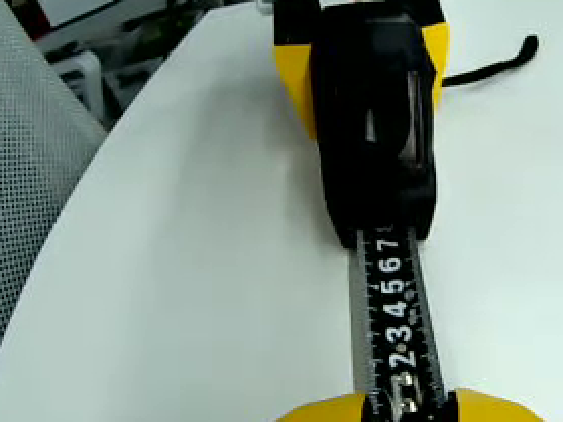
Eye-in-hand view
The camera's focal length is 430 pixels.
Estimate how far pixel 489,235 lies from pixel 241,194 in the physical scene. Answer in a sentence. In the real scene, pixel 241,194 and pixel 489,235 are separated by 12.6 centimeters, point to point.
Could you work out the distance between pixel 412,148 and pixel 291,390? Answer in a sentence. A string stretched from pixel 412,148 to pixel 291,390 would measure 9.8 centimeters.
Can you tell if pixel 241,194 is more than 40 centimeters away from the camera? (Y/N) N
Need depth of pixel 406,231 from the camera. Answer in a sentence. The distance between the lens and pixel 406,231 is 16.0 centimeters.
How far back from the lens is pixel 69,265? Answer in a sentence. The picture puts pixel 69,265 at a depth of 21.9 centimeters.
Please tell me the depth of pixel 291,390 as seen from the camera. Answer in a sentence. The distance from the camera to pixel 291,390 is 14.5 centimeters.
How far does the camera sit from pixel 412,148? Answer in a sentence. Along the camera's viewing axis, pixel 412,148 is 14.6 centimeters out.
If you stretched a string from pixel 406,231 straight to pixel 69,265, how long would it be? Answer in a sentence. Between pixel 406,231 and pixel 69,265, the distance is 18.1 centimeters.
